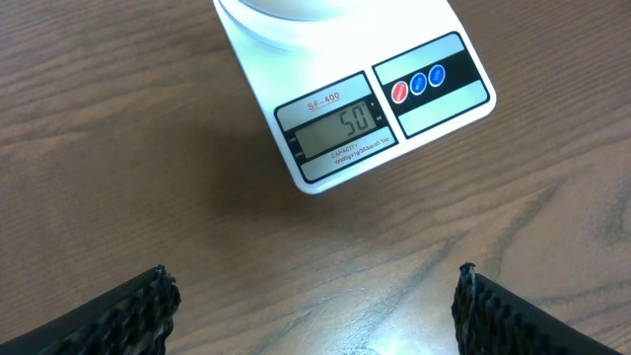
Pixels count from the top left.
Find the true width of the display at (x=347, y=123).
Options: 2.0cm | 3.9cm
2.0cm
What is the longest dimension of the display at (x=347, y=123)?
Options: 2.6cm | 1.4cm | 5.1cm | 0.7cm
5.1cm
